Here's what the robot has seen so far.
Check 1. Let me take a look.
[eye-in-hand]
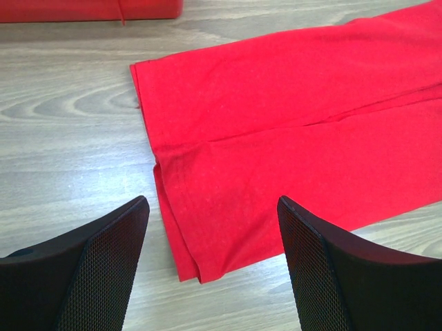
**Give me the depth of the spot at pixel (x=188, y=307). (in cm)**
26.1 centimetres

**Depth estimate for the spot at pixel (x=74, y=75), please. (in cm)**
26.2 centimetres

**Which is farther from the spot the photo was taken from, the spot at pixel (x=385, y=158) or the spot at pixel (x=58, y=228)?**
The spot at pixel (x=385, y=158)

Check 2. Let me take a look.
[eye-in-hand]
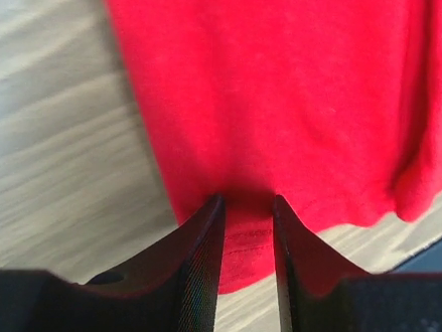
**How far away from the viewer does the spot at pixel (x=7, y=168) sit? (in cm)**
12.0 centimetres

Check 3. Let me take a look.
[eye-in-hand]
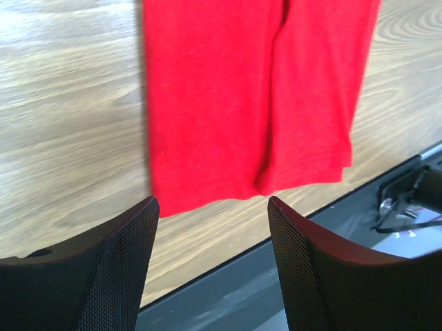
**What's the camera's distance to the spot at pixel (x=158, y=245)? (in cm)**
23.1 centimetres

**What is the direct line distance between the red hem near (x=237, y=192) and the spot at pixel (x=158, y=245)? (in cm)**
8.4 centimetres

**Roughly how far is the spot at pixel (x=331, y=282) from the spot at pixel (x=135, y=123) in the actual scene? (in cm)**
16.2 centimetres

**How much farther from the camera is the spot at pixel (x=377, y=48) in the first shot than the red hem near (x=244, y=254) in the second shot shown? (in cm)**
14.5 centimetres

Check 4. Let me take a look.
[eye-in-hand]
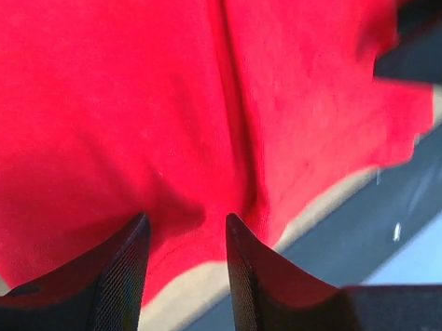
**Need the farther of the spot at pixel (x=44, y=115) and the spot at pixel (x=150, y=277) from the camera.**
The spot at pixel (x=150, y=277)

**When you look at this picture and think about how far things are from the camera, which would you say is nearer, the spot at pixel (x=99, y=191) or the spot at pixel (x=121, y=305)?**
The spot at pixel (x=121, y=305)

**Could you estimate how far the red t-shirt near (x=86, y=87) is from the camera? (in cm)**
10.6 centimetres

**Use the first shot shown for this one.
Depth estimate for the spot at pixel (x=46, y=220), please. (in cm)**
24.7 centimetres

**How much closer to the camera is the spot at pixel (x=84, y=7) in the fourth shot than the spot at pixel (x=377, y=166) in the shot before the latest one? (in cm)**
27.4 centimetres

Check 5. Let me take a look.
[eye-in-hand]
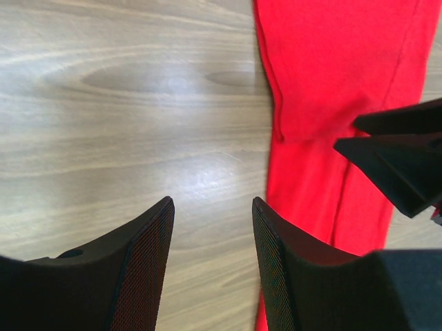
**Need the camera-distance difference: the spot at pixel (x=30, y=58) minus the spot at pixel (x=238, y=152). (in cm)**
-8.9 centimetres

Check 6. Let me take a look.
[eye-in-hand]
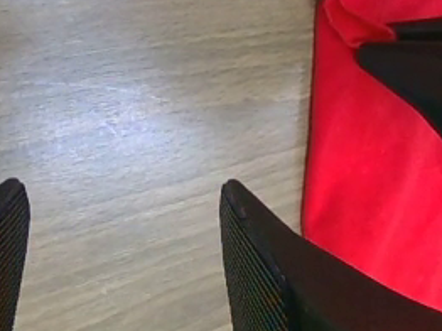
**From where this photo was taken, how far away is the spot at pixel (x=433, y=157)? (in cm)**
29.4 centimetres

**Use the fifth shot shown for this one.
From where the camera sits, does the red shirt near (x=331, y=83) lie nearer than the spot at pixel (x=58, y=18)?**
No

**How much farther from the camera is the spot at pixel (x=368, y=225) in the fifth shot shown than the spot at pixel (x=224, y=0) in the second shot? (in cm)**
26.7 centimetres

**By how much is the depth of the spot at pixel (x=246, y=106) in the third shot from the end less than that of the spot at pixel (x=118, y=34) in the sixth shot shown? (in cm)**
6.2 centimetres

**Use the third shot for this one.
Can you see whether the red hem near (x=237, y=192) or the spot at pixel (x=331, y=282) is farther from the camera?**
The red hem near (x=237, y=192)

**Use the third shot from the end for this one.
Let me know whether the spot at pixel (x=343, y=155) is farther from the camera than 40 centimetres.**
No

